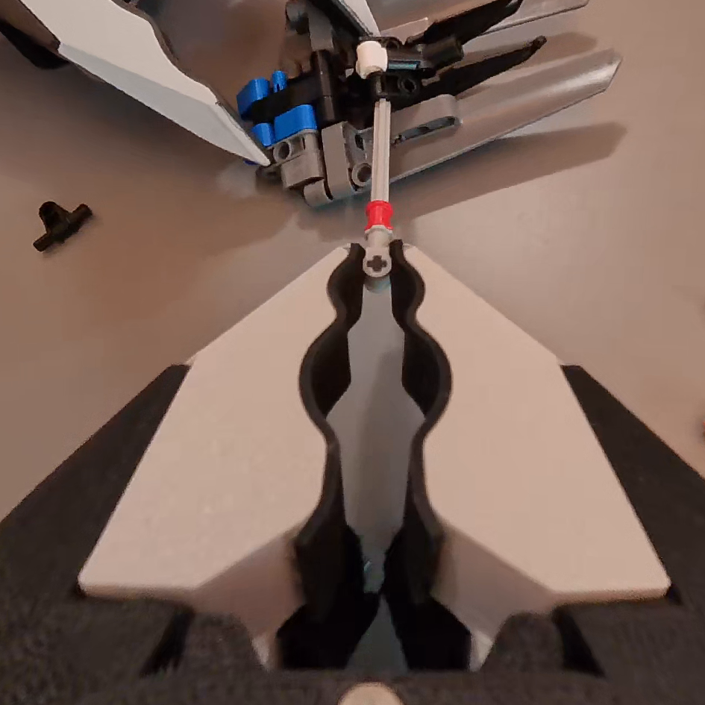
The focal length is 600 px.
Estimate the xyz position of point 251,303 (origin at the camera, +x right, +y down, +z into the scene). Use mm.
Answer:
(-31, -17, 193)

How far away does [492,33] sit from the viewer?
0.585ft

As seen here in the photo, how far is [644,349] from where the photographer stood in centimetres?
14.9

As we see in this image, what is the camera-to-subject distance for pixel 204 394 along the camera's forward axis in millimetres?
90

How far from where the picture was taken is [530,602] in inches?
2.59

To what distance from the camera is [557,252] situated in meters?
0.164

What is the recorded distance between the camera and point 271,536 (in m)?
0.071

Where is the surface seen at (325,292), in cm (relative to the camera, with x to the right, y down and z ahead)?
(-0.5, -1.2, 11.2)

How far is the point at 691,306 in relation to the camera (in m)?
0.149

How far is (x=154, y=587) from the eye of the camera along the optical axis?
2.62 inches

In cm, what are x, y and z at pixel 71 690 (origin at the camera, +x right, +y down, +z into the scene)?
(-2.5, 3.0, 5.8)

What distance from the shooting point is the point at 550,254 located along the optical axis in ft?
0.541
